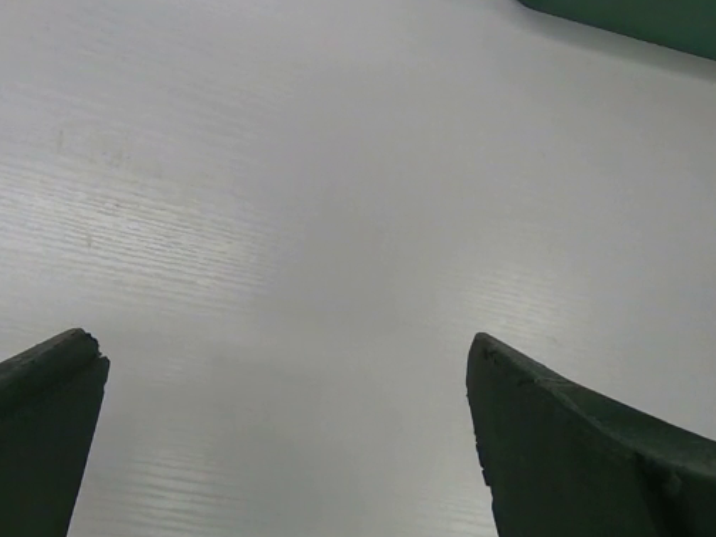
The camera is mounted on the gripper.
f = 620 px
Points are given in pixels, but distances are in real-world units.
How far off is the spot at pixel (429,4) from the spot at pixel (12,33)?
8.4 inches
i need the depth for the spot at pixel (699,321)
15.8 inches
the depth at the spot at pixel (429,4)?
13.4 inches
distance camera the spot at pixel (14,40)
10.2 inches
Which would the camera see as farther away: the spot at pixel (658,191) or the spot at pixel (402,408)?
The spot at pixel (658,191)
How far does the spot at pixel (259,91) lie from the point of view of this shot?
11.9 inches
At what distance from the camera does the spot at pixel (12,33) appear?
10.2 inches
